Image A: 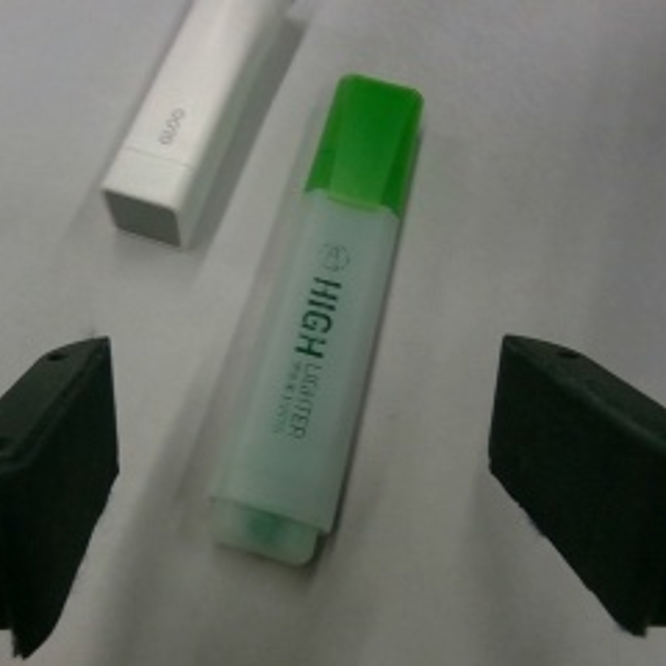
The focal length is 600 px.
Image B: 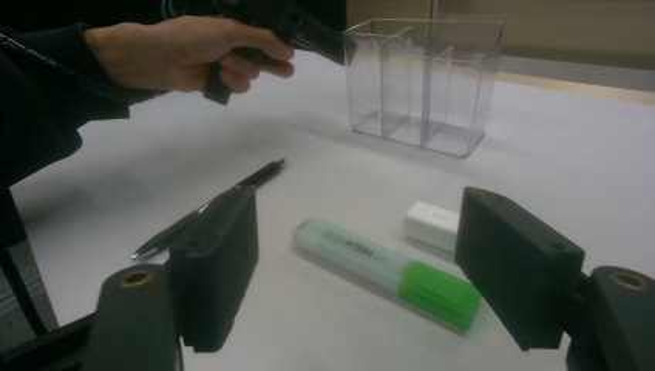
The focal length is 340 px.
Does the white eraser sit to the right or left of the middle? Right
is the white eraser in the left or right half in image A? Left
